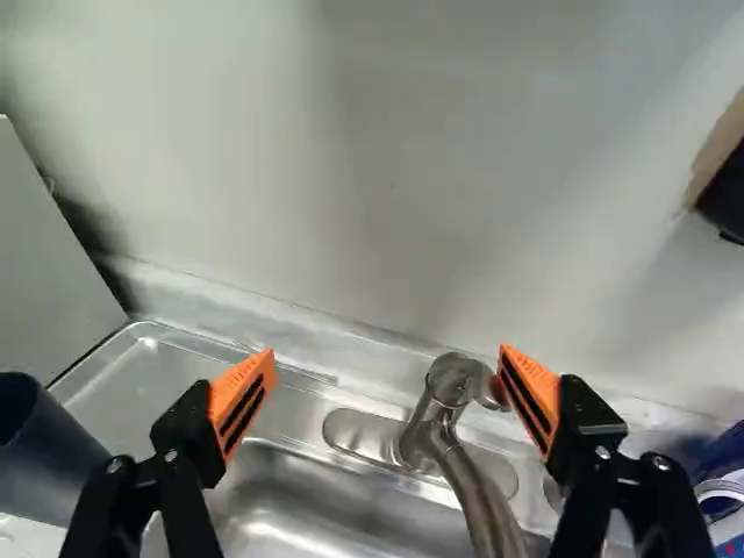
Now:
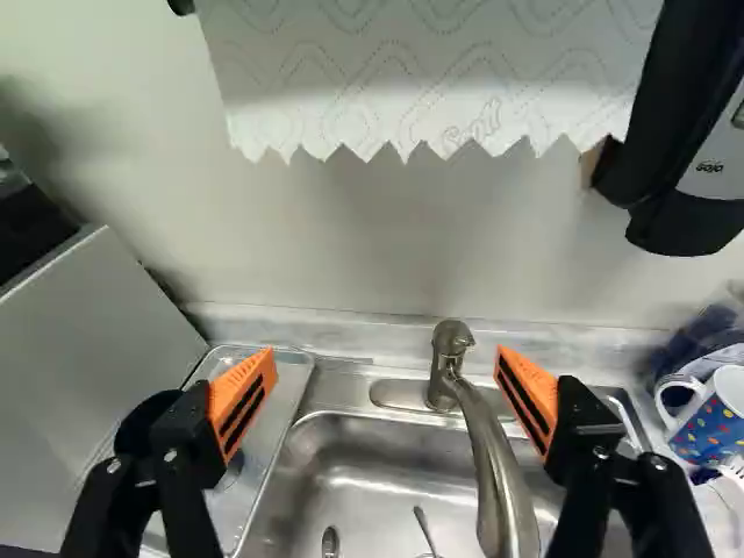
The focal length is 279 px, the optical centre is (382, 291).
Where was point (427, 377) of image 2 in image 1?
[401, 417]
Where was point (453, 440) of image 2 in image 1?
[421, 510]
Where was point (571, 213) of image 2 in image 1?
[655, 239]
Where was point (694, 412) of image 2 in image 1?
[738, 531]
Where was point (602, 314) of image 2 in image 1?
[640, 382]
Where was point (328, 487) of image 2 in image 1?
[243, 534]
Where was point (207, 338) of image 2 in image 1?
[128, 308]
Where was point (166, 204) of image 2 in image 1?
[98, 109]
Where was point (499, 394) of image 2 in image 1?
[490, 459]
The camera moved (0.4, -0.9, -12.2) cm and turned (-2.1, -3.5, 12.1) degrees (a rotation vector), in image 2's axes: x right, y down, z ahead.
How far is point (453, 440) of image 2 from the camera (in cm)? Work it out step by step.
Match in image 1: (421, 510)
Lens distortion: small
Corrected for the turn = (421, 510) rotated by (2.1, 3.5, -12.1) degrees = (481, 483)
Parallax in y = 483 - 440 = 43 px
Pixels from centre = 483 - 291 = 192 px
Depth = (focal length * move down - pixels from centre * move ahead) / parallax = (279 * (-0.9) - 192 * (-12.2)) / 43 = (-251.1 - (-2342.4)) / 43 = 2091.3 / 43 = 48.6 cm
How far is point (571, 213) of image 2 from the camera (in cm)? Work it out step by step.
Match in image 1: (655, 239)
Lens distortion: small
Corrected for the turn = (655, 239) rotated by (2.1, 3.5, -12.1) degrees = (674, 162)
Parallax in x = 674 - 571 = 103 px
Pixels from centre = 674 - 382 = 292 px
Depth = (focal length * move right - pixels from centre * move ahead) / parallax = (279 * 0.4 - 292 * (-12.2)) / 103 = (111.6 - (-3562.4)) / 103 = 3674 / 103 = 35.7 cm
